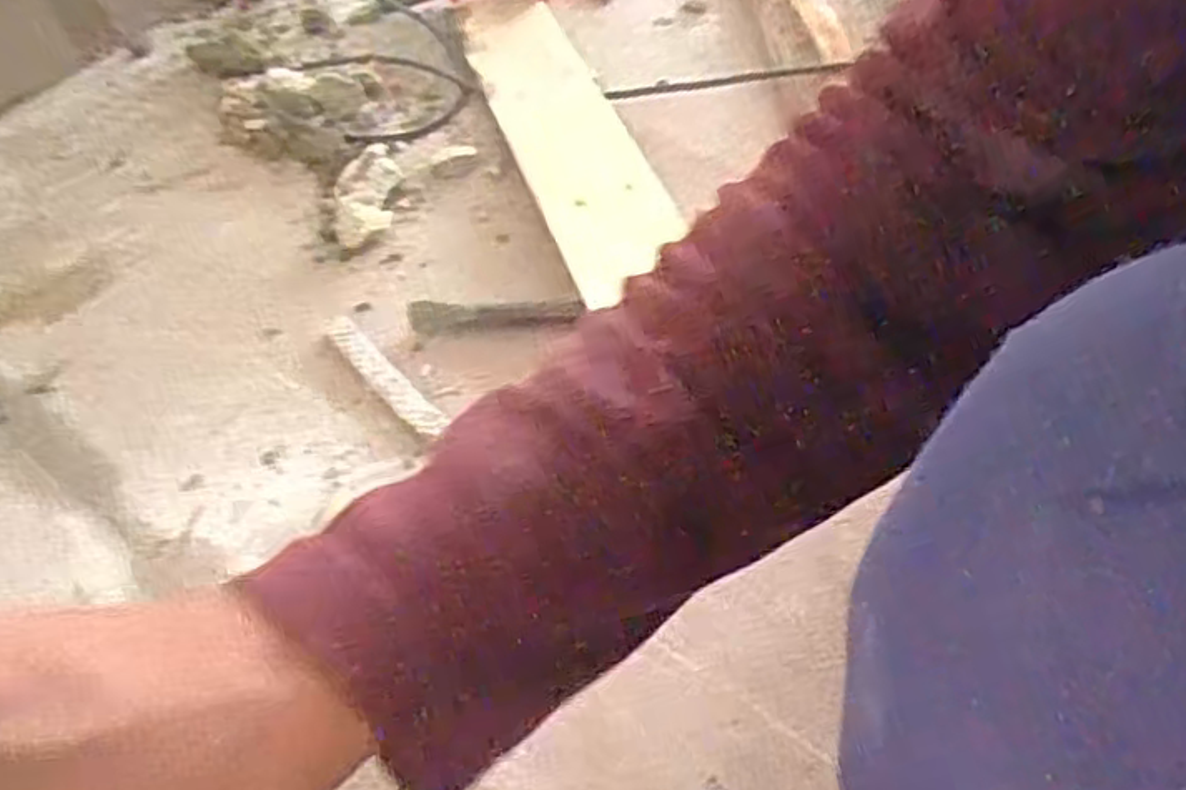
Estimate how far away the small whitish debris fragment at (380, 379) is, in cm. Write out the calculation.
Endpoints: (329, 325), (439, 436)
True span ≈ 10.8 cm
Span in pixels = √((439 - 329)² + (436 - 325)²) = 156 px
Focal length ≈ 990 px
Distance = focal length × true span / span in pixels = 990 × 10.8 / 156 = 68.5 cm
